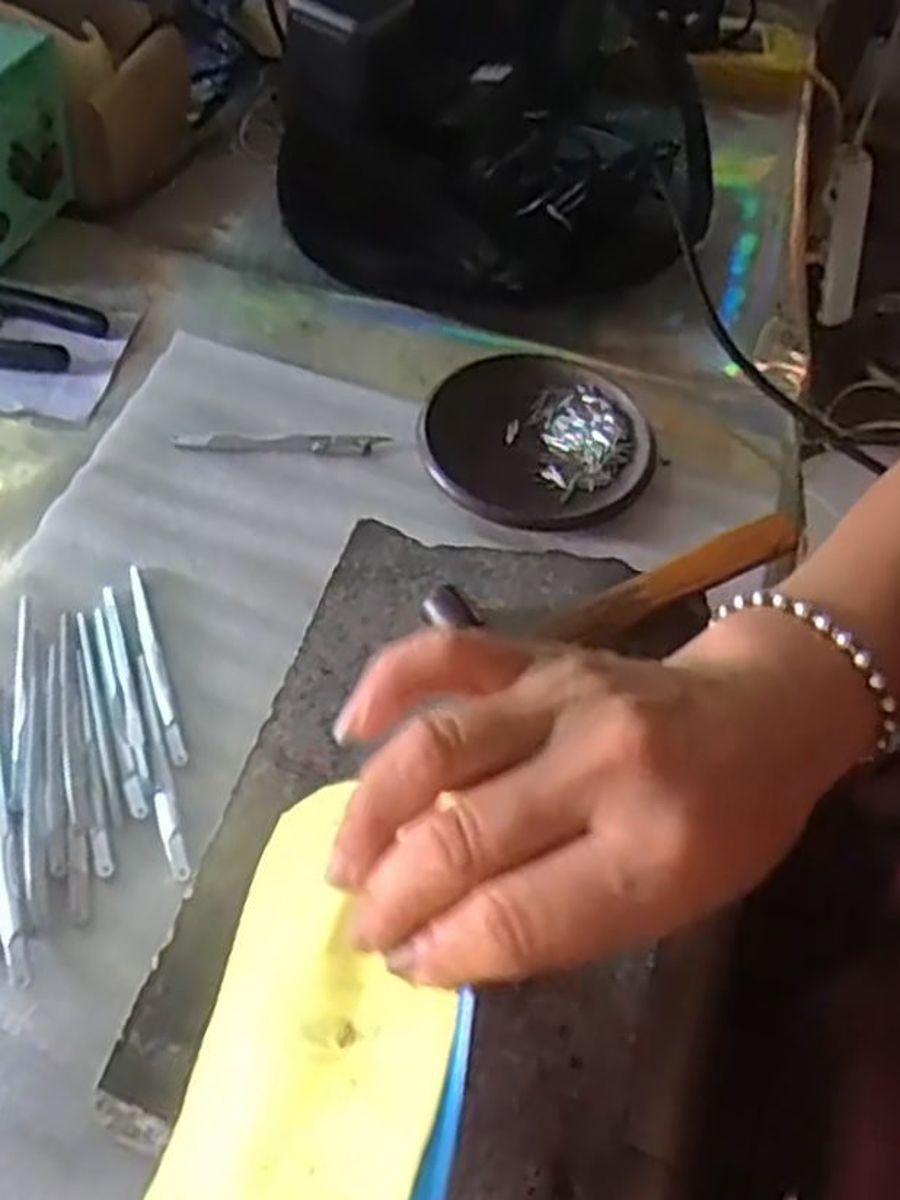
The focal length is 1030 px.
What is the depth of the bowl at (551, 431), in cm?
50.9
